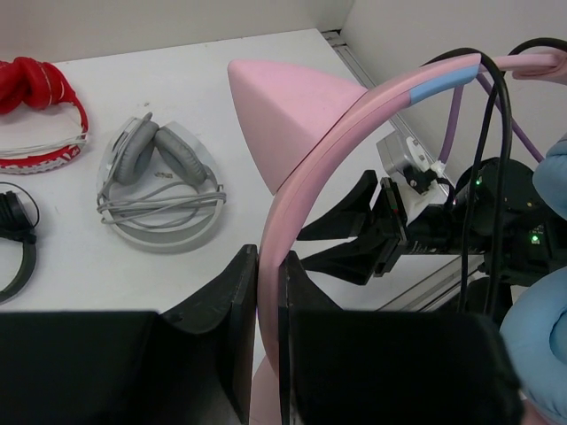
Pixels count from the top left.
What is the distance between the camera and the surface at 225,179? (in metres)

0.650 metres or so.

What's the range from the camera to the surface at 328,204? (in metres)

It's roughly 0.688 metres from the lens.

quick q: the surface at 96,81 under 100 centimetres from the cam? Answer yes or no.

Yes

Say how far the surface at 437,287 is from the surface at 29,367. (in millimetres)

Around 728 millimetres.

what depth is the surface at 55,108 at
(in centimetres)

About 61.7 centimetres from the camera.

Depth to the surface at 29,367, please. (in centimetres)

Depth: 3.1 centimetres.

